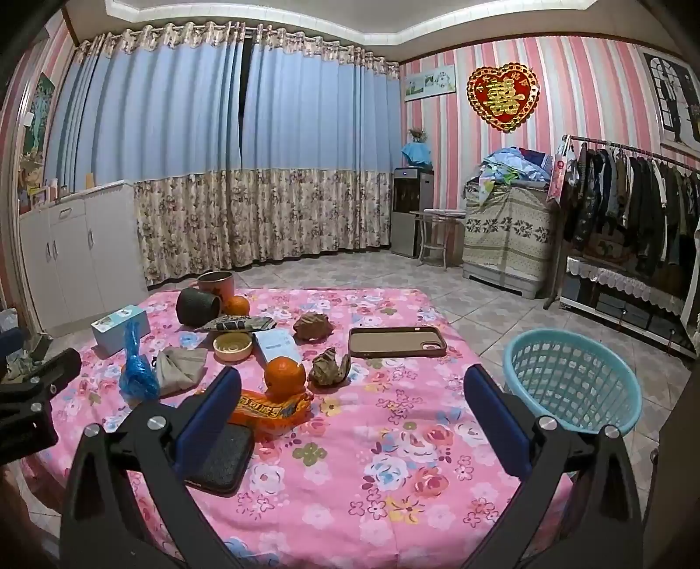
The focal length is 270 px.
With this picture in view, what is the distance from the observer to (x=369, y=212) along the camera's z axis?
307.9 cm

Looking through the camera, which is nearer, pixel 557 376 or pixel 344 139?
pixel 557 376

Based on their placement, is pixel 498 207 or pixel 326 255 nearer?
pixel 498 207

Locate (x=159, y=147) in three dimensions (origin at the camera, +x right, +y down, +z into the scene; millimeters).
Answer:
(-1646, -1199, 1637)

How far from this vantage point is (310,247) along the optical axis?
2869 mm

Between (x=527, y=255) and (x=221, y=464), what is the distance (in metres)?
2.220

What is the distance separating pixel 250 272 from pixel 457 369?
7.792 ft

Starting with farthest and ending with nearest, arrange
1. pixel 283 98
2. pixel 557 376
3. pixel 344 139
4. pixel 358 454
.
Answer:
pixel 344 139, pixel 283 98, pixel 557 376, pixel 358 454

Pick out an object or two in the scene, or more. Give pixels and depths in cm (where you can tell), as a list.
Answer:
- paper balls [313, 326]: 41.4 cm
- wrapper [271, 407]: 26.8 cm
- blue bag [138, 372]: 23.6 cm
- clothes rack [635, 201]
- light blue basket [569, 381]: 35.2 cm

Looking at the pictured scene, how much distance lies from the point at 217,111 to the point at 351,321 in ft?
7.943

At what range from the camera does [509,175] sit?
1.736m

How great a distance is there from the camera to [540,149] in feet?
5.834

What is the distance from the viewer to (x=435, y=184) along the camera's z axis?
112.71 inches

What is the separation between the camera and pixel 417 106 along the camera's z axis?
2.734 metres

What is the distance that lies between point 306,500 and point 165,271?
2478mm

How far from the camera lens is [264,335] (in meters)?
0.374

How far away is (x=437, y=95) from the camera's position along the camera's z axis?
96.91 inches

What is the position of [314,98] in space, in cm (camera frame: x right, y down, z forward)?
(-38.7, -198.2, 230.8)
